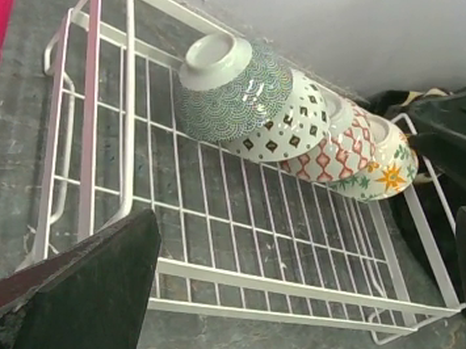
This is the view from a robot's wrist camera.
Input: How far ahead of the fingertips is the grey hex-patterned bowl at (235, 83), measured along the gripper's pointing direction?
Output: ~244 mm
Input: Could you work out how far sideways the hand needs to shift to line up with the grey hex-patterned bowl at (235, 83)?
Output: 60 mm to the left
